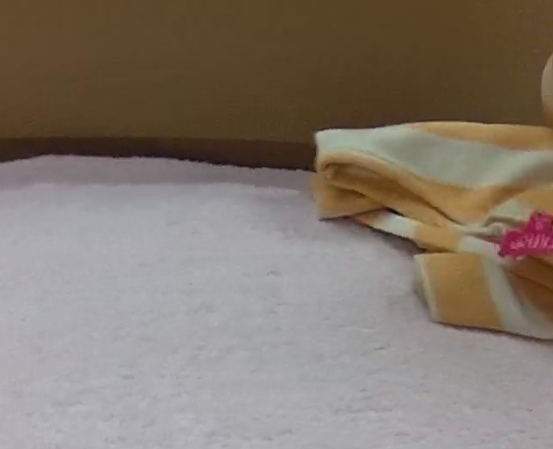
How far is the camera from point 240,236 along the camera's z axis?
0.978 feet

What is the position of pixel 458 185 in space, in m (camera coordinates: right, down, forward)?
(0.089, -0.021, 0.306)

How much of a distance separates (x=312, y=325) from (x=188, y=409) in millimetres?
67

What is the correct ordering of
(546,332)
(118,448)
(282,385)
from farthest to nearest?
(546,332)
(282,385)
(118,448)

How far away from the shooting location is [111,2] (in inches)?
13.52

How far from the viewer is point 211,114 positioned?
1.296ft

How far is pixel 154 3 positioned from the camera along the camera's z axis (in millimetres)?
350

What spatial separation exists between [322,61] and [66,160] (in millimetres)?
165

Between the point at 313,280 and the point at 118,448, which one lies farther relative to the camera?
the point at 313,280

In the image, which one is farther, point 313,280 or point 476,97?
point 476,97

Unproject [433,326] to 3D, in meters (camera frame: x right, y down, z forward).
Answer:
(0.062, 0.040, 0.248)

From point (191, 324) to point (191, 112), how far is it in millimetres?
193

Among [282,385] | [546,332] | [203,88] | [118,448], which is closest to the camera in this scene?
[118,448]

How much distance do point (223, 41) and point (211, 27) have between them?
0.012 meters

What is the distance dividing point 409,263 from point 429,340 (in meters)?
0.060

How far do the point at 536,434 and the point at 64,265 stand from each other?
19.5 centimetres

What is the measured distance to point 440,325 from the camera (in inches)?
9.82

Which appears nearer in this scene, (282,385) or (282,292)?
(282,385)

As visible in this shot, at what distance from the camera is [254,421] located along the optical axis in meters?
0.189

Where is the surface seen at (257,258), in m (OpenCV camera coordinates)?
(-0.008, 0.015, 0.282)

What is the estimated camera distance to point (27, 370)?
197 mm

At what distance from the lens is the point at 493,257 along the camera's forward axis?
25.3 centimetres

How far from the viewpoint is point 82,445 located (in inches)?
6.74
